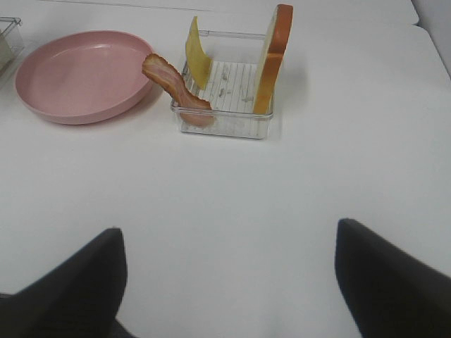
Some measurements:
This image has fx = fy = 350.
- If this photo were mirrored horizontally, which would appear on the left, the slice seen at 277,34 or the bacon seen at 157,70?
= the slice
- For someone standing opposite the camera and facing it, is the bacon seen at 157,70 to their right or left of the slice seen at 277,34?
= right
